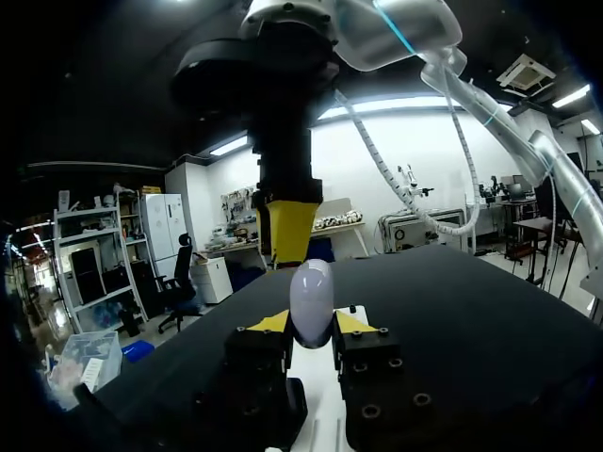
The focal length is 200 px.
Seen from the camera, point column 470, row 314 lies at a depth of 20.8 cm.
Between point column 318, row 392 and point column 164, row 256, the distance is 333.1 cm.
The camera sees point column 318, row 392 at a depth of 15.2 cm.
